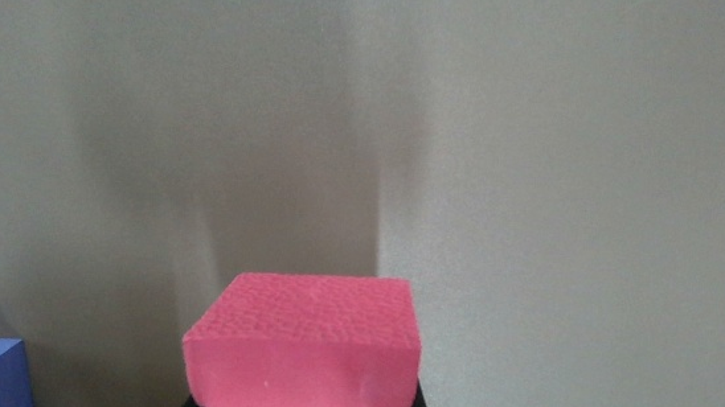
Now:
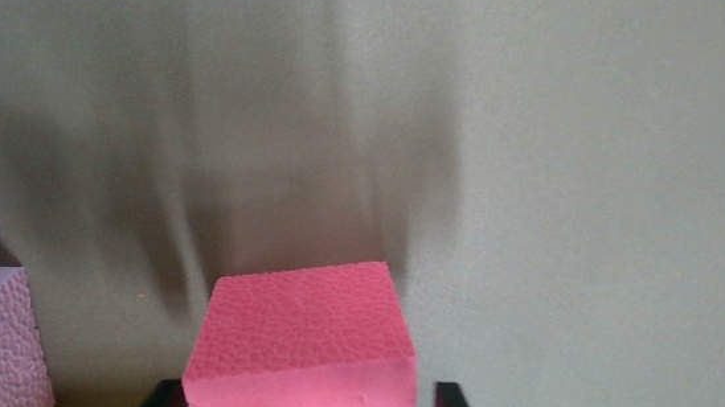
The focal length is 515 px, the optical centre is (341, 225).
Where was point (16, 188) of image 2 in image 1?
[61, 402]
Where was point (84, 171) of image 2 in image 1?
[107, 391]
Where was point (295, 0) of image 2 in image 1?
hidden
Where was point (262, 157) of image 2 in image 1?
hidden
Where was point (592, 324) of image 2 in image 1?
out of view
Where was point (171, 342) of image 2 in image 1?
out of view
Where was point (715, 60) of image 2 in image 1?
[543, 318]
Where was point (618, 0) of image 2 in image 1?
[467, 284]
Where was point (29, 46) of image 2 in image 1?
[76, 317]
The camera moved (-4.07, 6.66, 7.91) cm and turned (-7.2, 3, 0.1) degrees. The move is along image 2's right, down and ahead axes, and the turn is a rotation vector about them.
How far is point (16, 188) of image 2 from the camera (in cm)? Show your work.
Same point in image 1: (61, 402)
Lens distortion: small
With the camera's turn undone = (61, 402) rotated by (7.2, -3, -0.1) degrees = (36, 337)
Parallax in y = 337 - 188 = 149 px
Pixels from centre = 337 - 225 = 112 px
Depth = (focal length * move down - pixels from centre * move ahead) / parallax = (515 * 6.66 - 112 * 7.91) / 149 = (3429.9 - 885.92) / 149 = 2543.98 / 149 = 17.1 cm
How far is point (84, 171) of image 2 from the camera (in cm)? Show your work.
Same point in image 1: (107, 391)
Lens distortion: small
With the camera's turn undone = (107, 391) rotated by (7.2, -3, -0.1) degrees = (82, 326)
Parallax in y = 326 - 171 = 155 px
Pixels from centre = 326 - 225 = 101 px
Depth = (focal length * move down - pixels from centre * move ahead) / parallax = (515 * 6.66 - 101 * 7.91) / 155 = (3429.9 - 798.91) / 155 = 2630.99 / 155 = 17.0 cm
